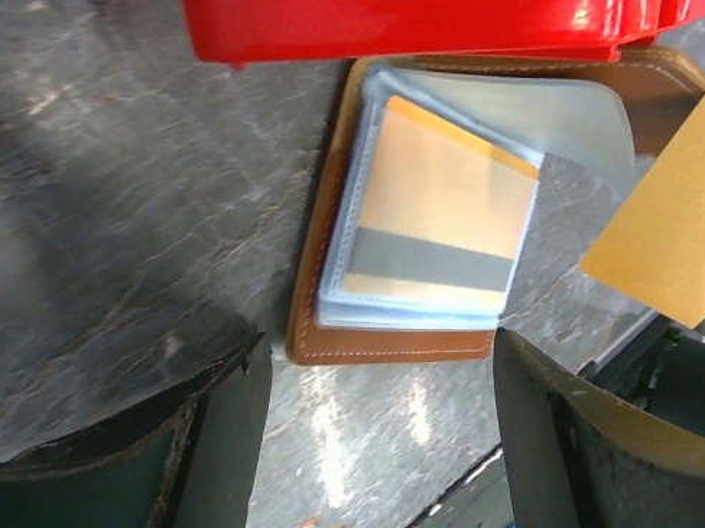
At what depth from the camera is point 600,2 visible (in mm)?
81

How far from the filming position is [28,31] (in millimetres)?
102

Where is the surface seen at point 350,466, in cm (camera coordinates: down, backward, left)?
(7.0, -19.4, 0.1)

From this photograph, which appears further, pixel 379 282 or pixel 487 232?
pixel 487 232

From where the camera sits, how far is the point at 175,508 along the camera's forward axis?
8.3 cm

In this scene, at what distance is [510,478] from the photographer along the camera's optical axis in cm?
12.5

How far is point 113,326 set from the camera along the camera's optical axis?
4.95 inches

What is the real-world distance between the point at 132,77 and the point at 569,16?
0.270 ft

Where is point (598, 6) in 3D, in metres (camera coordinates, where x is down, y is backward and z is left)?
(-0.038, -0.082, -0.036)

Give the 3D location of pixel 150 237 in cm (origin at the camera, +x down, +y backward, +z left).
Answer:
(-0.6, -12.6, 4.4)

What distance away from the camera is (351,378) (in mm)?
183

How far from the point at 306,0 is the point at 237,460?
0.284 feet

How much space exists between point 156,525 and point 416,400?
0.144 meters

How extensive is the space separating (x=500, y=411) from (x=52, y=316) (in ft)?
0.335

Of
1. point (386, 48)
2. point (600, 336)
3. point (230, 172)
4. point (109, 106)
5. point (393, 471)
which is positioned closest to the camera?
point (386, 48)

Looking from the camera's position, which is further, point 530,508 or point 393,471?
point 393,471

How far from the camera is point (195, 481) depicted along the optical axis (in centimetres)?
9.1

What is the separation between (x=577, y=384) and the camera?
0.345 ft

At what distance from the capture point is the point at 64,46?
106 millimetres

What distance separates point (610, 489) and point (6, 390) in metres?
0.111

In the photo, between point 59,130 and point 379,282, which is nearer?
point 59,130

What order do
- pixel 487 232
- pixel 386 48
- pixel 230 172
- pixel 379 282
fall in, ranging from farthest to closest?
pixel 487 232, pixel 379 282, pixel 230 172, pixel 386 48
